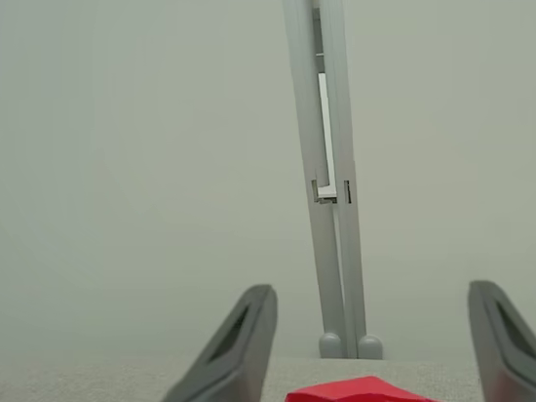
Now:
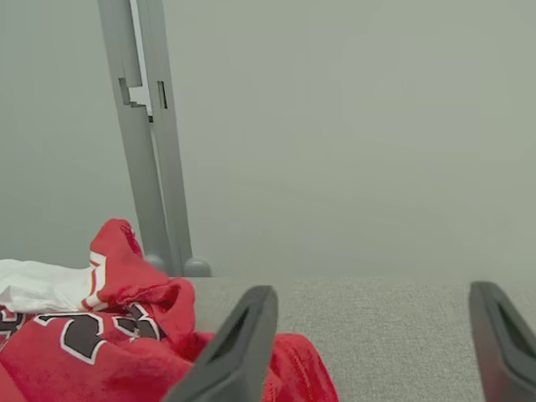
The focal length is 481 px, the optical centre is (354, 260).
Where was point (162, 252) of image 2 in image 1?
[339, 330]
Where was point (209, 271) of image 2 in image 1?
[380, 348]
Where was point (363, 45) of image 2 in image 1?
[533, 133]
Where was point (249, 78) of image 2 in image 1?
[424, 172]
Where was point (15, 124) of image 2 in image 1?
[225, 221]
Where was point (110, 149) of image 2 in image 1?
[300, 240]
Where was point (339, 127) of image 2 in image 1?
[510, 211]
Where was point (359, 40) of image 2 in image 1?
[529, 129]
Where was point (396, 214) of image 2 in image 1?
out of view
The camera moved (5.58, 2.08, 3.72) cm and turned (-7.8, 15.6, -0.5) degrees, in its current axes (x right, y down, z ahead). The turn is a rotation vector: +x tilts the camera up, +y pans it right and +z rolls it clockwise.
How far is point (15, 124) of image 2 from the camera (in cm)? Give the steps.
In image 1: (225, 221)
Lens distortion: too large to triangulate
Estimated depth ≈ 65.3 cm
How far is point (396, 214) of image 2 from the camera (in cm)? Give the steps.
In image 1: out of view, so can't triangulate
Estimated depth ≈ 75.1 cm
